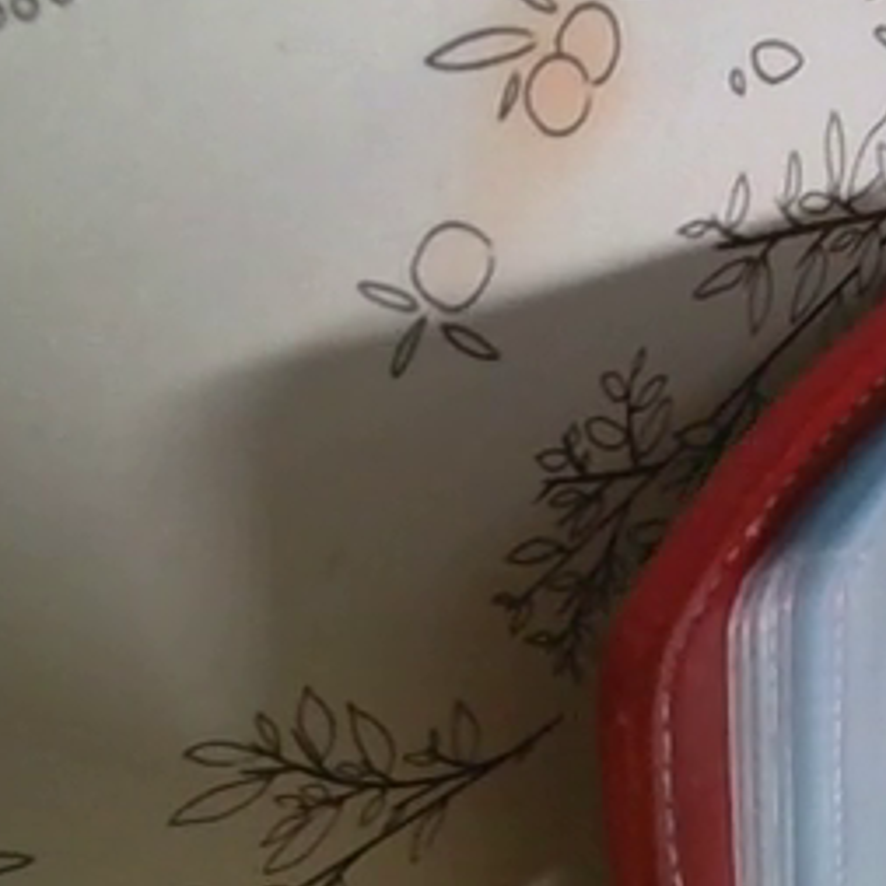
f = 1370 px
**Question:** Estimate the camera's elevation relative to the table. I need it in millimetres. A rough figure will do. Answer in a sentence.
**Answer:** The lens's height over the table is 69mm.

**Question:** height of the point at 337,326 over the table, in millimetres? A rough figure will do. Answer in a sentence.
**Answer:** Relative to the table, the height of the point at 337,326 is 0mm.

